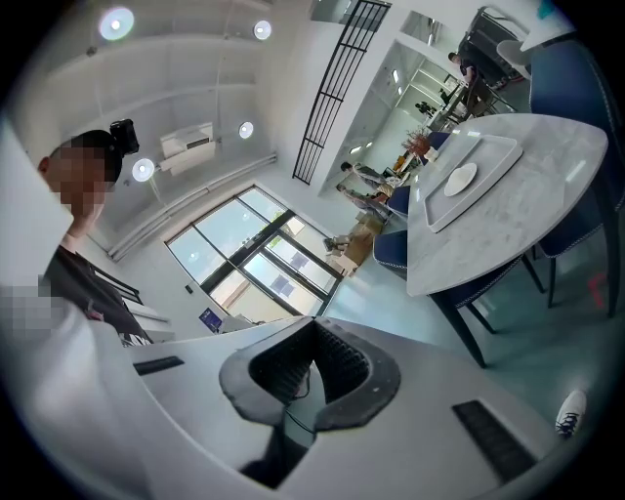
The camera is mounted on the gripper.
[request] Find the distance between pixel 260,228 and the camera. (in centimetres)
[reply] Roughly 404.1 centimetres.
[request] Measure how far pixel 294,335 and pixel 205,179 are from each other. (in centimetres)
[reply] Roughly 503.5 centimetres.
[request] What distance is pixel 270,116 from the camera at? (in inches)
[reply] Roughly 150.6 inches.
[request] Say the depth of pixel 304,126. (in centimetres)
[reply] Roughly 376.2 centimetres.
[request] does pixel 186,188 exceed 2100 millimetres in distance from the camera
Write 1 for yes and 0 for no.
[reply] 1
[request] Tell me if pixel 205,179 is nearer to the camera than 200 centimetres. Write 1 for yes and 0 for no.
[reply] 0
